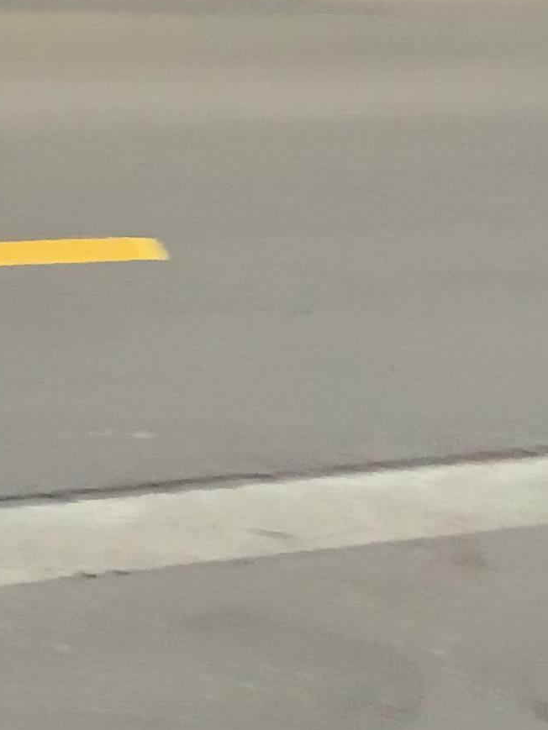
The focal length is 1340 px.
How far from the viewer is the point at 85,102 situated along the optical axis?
477 cm

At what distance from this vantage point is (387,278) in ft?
12.4

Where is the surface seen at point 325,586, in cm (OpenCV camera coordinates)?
(9, 39, 233)

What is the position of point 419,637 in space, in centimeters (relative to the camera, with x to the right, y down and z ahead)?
(24, 45, 223)

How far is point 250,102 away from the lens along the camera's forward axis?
494cm

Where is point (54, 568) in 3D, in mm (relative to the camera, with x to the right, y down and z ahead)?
(-380, 352, 2292)

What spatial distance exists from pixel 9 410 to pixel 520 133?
2.74 meters

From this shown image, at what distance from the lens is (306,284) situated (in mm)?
3666

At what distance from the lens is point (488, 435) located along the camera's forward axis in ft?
9.87

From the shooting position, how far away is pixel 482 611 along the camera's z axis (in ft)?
7.58

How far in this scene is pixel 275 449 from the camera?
9.46ft

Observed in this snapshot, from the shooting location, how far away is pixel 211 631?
2.18m

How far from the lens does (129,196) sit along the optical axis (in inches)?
160
